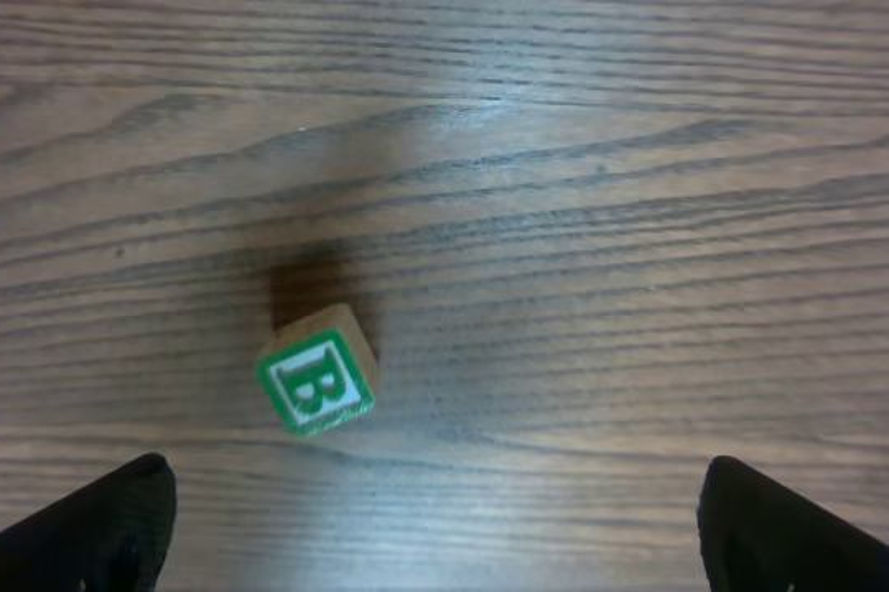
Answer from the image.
the block separation from fingertips:
79mm
